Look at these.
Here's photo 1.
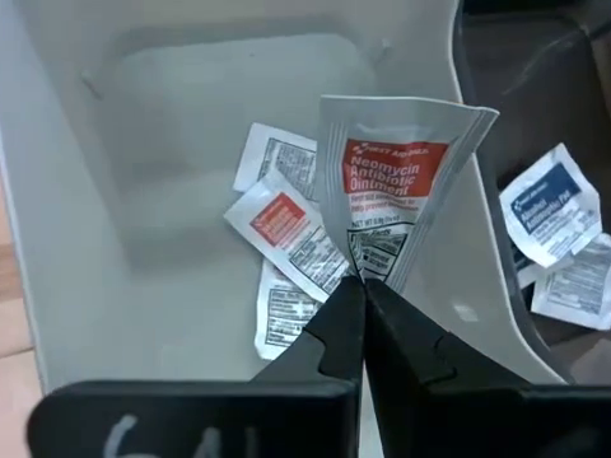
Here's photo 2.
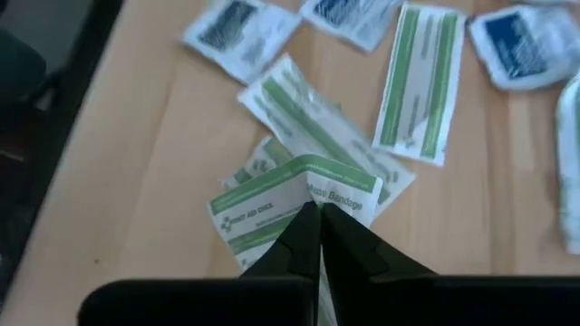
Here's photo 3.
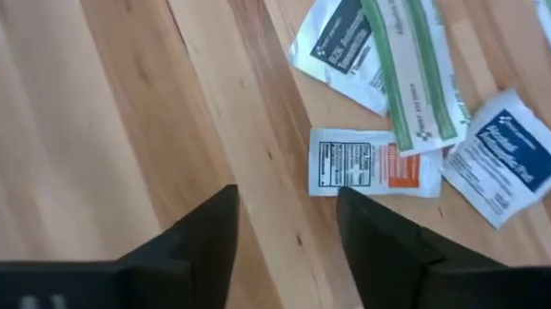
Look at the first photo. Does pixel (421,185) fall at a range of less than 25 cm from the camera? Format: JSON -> {"value": true}
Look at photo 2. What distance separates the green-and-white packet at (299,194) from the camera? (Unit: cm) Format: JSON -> {"value_cm": 13.0}
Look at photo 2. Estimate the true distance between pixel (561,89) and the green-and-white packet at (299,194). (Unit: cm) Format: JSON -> {"value_cm": 13.7}
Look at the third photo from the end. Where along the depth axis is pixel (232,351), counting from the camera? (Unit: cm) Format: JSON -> {"value_cm": 17.6}
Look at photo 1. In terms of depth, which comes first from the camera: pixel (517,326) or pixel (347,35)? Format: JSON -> {"value": "pixel (517,326)"}
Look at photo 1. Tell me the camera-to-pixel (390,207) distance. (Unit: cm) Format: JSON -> {"value_cm": 10.5}
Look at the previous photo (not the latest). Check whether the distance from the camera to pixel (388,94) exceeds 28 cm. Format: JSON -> {"value": false}
